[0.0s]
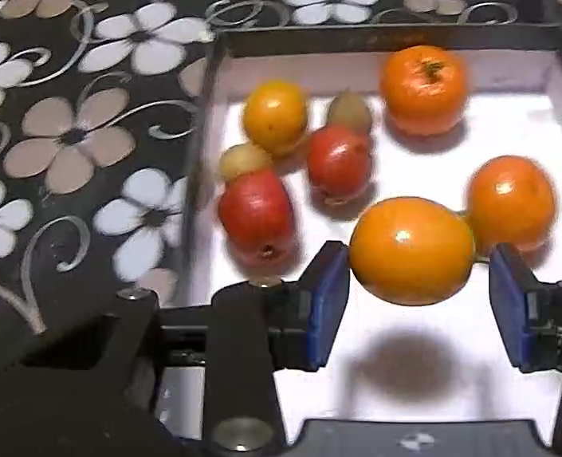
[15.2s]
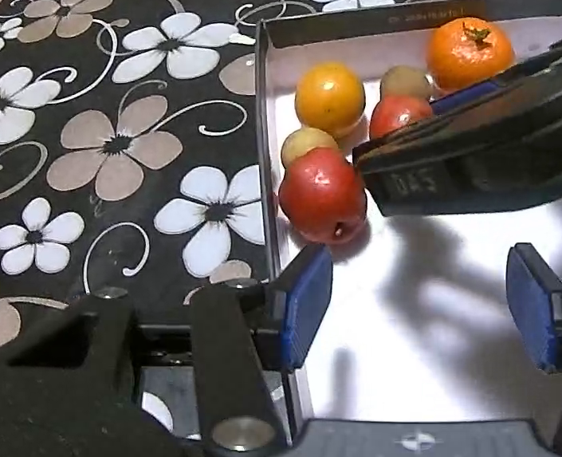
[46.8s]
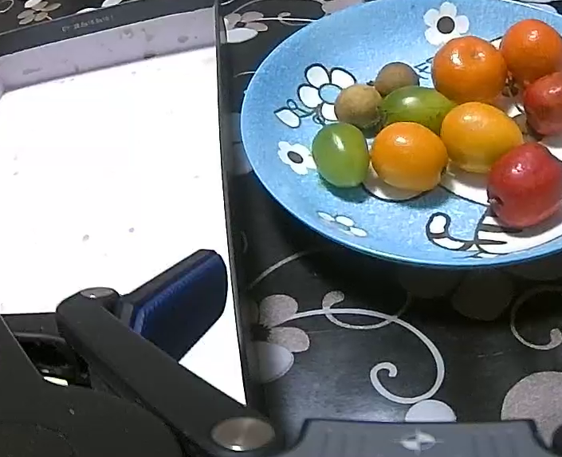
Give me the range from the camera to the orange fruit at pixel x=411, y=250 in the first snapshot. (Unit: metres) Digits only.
0.148
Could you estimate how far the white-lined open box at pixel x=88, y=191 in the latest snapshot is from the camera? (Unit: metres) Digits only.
0.308
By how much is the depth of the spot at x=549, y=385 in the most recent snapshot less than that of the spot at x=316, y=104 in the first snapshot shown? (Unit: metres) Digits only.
0.091
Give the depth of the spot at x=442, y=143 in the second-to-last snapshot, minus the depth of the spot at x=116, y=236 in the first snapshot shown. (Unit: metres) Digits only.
-0.128
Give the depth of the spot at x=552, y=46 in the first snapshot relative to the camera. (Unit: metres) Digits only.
0.266
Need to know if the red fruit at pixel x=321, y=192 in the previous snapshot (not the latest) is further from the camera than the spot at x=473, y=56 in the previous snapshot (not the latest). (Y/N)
N
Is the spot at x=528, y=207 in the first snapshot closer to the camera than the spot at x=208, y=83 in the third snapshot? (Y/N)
Y
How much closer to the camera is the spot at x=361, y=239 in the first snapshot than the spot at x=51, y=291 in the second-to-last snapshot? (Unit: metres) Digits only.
0.084
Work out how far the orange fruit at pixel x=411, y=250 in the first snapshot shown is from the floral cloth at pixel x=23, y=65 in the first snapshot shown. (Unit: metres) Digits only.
0.281
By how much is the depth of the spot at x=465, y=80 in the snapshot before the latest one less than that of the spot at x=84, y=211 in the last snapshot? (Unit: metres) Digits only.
0.046
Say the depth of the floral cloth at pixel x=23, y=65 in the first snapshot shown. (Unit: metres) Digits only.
0.329
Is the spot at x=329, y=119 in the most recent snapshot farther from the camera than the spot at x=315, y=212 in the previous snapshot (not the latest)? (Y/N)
Y
